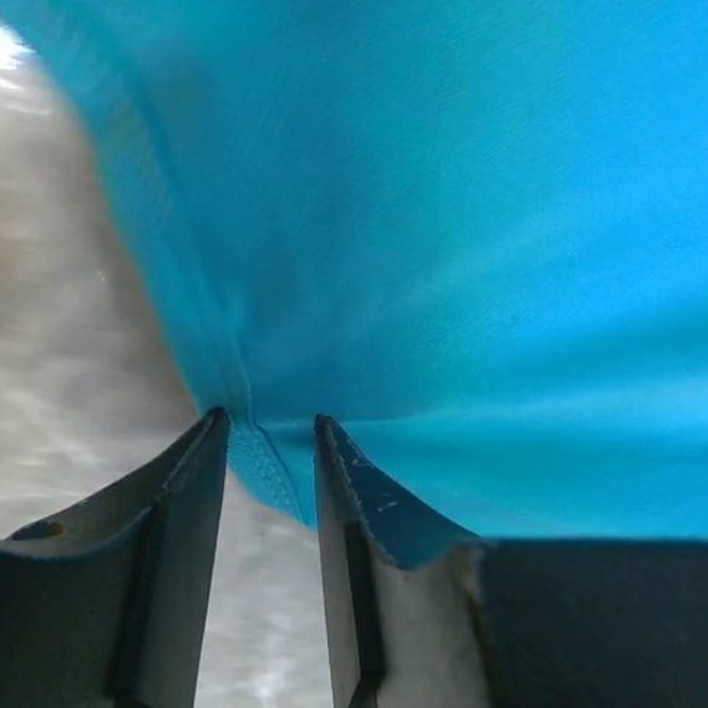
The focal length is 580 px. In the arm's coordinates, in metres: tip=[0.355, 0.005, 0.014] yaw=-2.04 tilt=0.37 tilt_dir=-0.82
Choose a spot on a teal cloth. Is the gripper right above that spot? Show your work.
Teal cloth: at (459, 227)
Going straight down, the gripper lands at: (267, 421)
Error right in the picture ≈ 0.044 m
Error up in the picture ≈ 0.051 m
Picture right, in the arm's axes = (cos(yaw), sin(yaw)) = (cos(-2.04), sin(-2.04)) = (-0.452, -0.892)
Picture up, in the arm's axes = (-sin(yaw), cos(yaw)) = (0.892, -0.452)
Move = error right · picture right + error up · picture up = 0.044 · (-0.452, -0.892) + 0.051 · (0.892, -0.452) = (0.026, -0.062) m
Goal = tip + move = (0.355, 0.005) + (0.026, -0.062) = (0.381, -0.057) m
Length of the move = √(0.026² + (-0.062)²) = 0.067 m
Lined up (within 0.02 m)? 0.067 ≥ 0.02, so no
